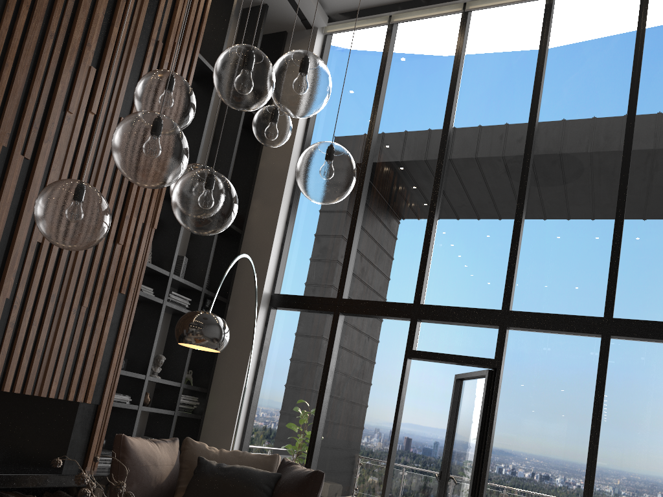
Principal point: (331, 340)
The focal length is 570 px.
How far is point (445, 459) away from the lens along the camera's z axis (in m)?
5.88

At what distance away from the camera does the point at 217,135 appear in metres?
6.36

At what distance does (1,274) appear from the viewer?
12.8 feet

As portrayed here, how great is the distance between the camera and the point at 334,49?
6.88 meters

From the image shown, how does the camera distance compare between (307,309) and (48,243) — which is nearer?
(48,243)

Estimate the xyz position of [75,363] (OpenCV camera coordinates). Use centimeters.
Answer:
(-203, 18, 449)

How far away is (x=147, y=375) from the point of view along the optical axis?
539cm

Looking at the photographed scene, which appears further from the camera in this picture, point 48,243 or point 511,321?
point 511,321

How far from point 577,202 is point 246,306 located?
351 cm

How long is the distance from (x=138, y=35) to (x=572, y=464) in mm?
5100

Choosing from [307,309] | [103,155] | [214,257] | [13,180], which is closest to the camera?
[13,180]

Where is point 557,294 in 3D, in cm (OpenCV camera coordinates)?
(205, -42, 516)

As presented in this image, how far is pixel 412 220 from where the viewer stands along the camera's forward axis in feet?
19.5

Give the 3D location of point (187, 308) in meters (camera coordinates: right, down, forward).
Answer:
(-1.53, -0.34, 6.01)

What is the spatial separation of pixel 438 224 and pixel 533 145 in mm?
1151

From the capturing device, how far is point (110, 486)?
141 inches

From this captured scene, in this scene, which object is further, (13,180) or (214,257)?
(214,257)

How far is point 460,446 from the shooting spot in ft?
18.5

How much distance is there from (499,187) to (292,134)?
245cm

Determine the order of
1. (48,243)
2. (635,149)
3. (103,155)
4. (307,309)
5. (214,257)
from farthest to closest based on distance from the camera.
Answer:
1. (214,257)
2. (307,309)
3. (635,149)
4. (103,155)
5. (48,243)

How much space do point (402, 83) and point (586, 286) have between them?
3105mm

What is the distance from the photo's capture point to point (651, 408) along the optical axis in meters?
4.65

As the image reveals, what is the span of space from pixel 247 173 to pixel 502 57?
3029 mm
